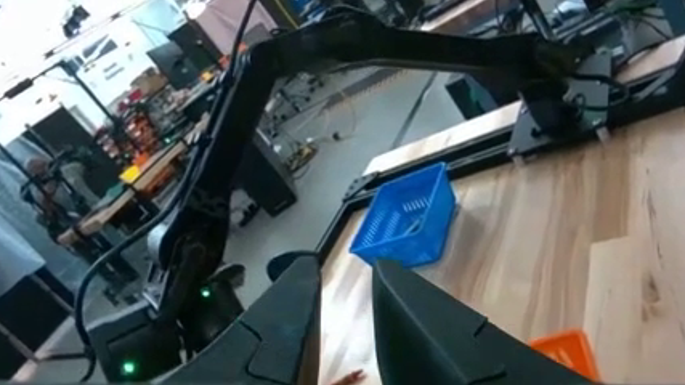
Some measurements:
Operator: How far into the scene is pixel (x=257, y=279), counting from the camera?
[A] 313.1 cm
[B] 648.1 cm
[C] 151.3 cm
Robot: [A]
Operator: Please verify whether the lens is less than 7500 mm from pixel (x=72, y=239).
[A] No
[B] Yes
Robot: [B]
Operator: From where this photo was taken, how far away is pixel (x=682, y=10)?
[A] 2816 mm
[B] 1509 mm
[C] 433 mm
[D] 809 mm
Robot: [B]
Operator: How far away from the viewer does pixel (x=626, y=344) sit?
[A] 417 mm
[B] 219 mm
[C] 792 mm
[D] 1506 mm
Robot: [A]
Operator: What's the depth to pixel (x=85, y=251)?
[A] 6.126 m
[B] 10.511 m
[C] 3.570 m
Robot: [C]
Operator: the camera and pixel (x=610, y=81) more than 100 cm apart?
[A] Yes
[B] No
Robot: [B]
